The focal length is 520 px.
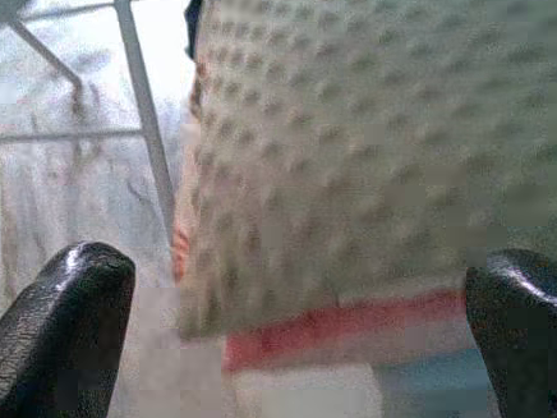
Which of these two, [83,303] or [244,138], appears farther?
[244,138]

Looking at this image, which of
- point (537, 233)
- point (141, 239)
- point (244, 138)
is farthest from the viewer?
point (141, 239)

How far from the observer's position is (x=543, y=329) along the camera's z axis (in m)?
0.076

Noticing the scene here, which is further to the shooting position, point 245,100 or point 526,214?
point 245,100

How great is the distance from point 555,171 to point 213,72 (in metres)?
0.167

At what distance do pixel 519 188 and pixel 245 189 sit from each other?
10.1cm

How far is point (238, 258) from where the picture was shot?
208 mm

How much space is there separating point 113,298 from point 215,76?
0.199m

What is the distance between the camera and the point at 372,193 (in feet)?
0.637

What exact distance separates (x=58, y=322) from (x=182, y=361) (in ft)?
2.038

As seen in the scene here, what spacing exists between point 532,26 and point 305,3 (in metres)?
0.108

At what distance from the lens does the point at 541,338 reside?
0.076 m

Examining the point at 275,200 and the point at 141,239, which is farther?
the point at 141,239

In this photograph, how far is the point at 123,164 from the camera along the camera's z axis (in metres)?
0.908

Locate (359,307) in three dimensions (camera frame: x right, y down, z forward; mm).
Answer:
(32, 40, 206)

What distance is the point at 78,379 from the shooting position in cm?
7.2

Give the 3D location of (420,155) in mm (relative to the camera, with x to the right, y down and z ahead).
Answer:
(52, -19, 194)

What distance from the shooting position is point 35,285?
0.080 m

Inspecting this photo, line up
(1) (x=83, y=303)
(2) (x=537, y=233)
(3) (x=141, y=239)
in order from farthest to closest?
(3) (x=141, y=239) > (2) (x=537, y=233) > (1) (x=83, y=303)

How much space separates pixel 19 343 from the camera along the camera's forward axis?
65 mm

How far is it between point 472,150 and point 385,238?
0.044 meters

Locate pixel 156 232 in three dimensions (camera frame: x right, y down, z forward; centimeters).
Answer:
(-18.8, 3.7, 79.7)

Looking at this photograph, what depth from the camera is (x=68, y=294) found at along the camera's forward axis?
0.076m
